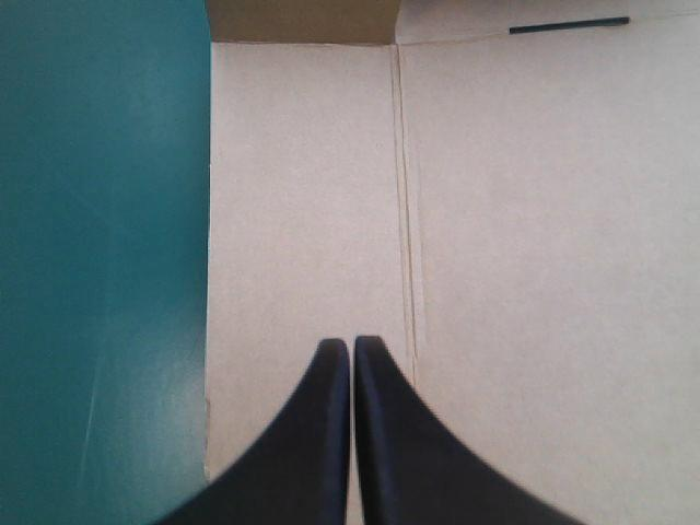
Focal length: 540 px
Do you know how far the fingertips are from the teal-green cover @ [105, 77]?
260 mm
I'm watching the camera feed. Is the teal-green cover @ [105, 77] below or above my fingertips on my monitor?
above
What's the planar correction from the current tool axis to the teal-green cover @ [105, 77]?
134 mm left / 47 mm up
